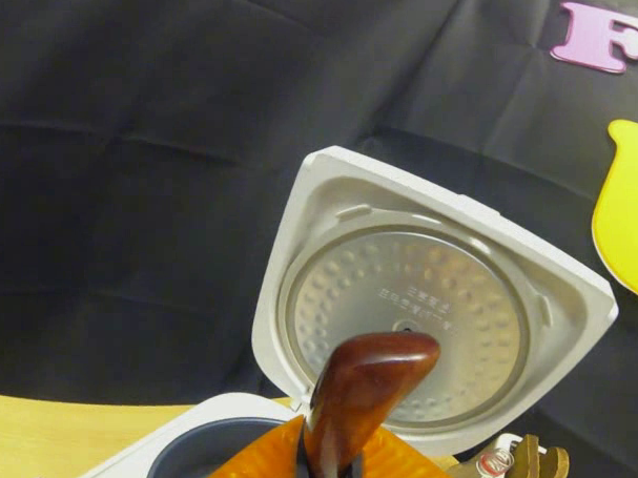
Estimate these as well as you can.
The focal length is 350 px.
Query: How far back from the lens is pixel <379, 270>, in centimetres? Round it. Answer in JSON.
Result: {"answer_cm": 21}
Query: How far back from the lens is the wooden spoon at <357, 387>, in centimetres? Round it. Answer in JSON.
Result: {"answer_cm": 8}
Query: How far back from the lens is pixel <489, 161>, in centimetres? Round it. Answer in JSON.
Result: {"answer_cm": 55}
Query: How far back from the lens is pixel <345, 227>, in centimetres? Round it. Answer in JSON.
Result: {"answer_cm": 21}
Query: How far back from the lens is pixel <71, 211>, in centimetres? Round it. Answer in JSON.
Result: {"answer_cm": 71}
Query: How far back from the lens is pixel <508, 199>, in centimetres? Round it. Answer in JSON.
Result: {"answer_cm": 52}
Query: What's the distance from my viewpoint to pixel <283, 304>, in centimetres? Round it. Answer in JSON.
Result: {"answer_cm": 24}
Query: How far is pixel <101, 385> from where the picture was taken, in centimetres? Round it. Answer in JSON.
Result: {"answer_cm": 84}
